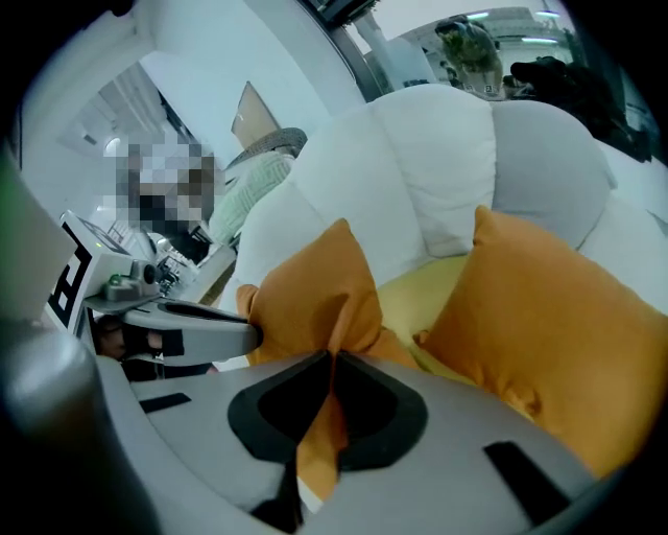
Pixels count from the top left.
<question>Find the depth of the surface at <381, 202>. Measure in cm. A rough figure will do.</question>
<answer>29 cm</answer>
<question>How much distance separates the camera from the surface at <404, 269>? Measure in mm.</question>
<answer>314 mm</answer>
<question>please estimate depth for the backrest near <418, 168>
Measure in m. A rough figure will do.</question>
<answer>0.24 m</answer>
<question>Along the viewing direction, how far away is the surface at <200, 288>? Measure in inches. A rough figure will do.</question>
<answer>44 in</answer>
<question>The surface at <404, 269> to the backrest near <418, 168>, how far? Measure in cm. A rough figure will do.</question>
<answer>20 cm</answer>
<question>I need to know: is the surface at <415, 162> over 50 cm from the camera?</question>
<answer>no</answer>
